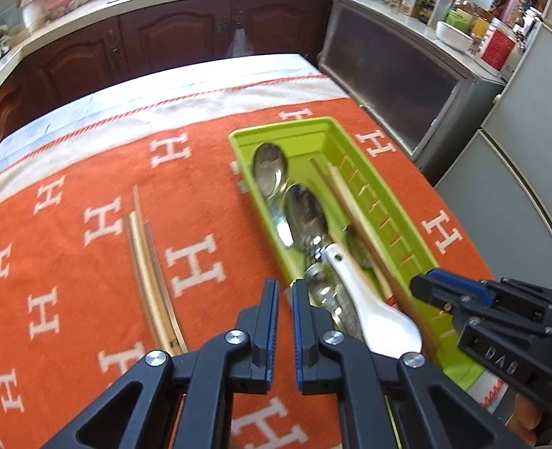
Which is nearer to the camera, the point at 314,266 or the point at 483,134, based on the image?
the point at 314,266

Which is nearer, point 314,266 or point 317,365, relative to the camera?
point 317,365

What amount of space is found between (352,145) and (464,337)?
0.21 meters

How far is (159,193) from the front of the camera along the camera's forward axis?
9.82 inches

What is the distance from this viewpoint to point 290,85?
0.38m

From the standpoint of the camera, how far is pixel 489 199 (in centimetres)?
46.9

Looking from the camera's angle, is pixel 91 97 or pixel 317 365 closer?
pixel 317 365

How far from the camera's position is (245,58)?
1.422ft

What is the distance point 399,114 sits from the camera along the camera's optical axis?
25.74 inches

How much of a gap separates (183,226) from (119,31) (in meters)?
0.76

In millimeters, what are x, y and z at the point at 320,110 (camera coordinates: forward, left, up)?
(352, -64, 167)

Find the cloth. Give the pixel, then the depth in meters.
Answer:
(83,288), 0.189 meters

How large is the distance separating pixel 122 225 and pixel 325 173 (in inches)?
8.74

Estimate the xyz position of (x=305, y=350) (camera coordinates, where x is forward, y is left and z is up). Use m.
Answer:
(0.077, -0.009, -0.041)

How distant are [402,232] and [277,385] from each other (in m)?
0.17

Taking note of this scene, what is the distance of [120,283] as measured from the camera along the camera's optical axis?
0.20 meters

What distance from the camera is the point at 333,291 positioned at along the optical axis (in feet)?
0.67

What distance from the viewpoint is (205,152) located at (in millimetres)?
284
